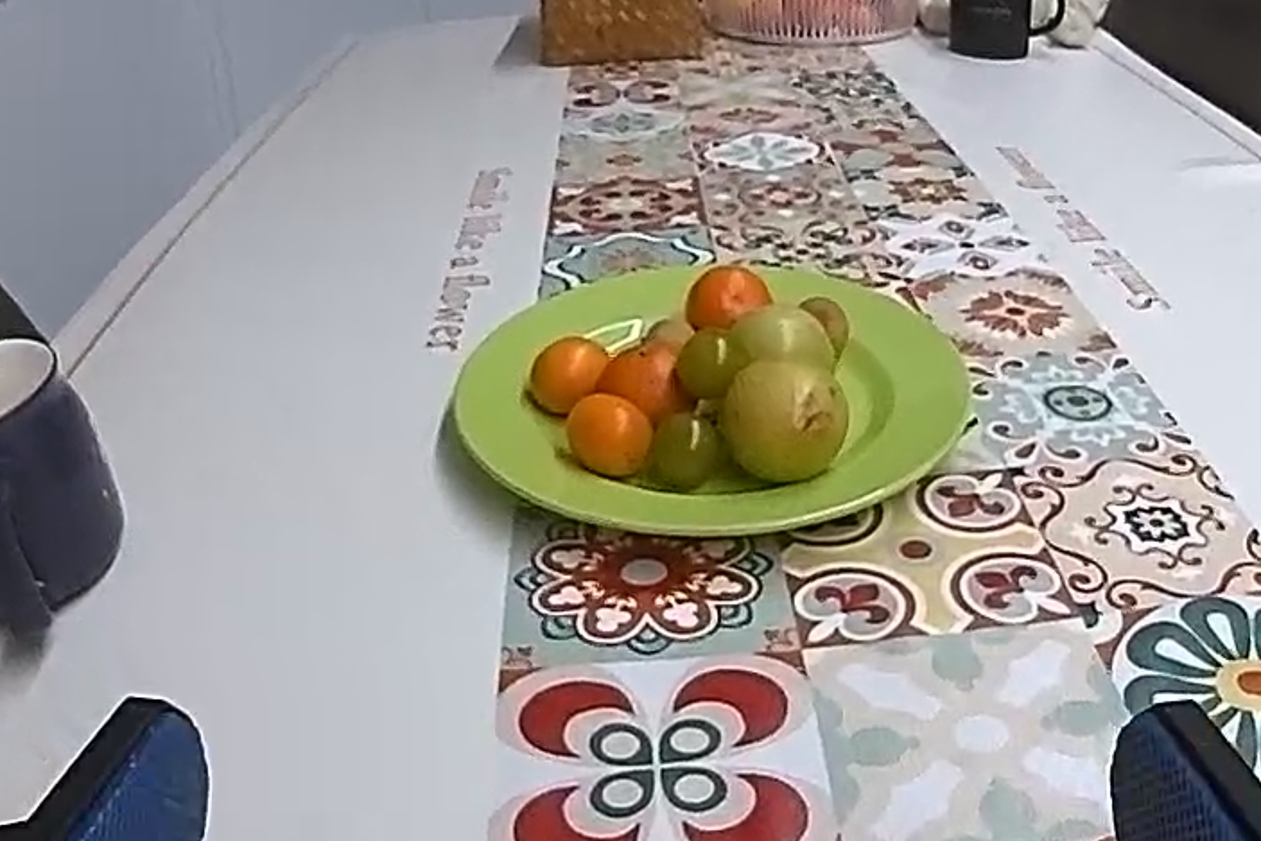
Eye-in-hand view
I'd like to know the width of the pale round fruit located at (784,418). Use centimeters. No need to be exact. 5 cm
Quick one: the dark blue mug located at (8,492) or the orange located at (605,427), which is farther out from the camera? The orange
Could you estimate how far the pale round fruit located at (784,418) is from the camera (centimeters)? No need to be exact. 40 cm
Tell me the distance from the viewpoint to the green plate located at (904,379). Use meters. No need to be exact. 0.47 m
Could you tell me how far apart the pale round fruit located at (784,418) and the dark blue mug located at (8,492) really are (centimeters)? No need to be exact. 29 cm
